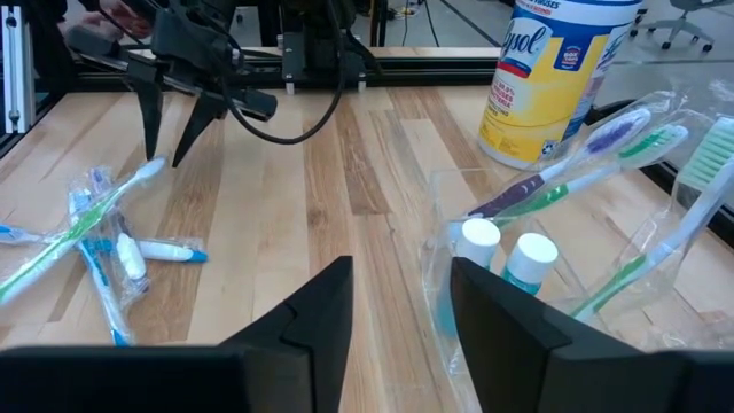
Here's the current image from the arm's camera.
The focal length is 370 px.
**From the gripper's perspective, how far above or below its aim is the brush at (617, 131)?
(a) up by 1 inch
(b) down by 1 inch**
a

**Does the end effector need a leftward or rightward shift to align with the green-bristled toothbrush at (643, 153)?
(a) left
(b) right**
b

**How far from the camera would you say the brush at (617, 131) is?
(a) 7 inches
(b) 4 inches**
a

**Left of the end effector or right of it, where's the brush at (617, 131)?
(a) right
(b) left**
a

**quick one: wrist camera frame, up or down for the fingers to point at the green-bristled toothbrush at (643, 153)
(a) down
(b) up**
b

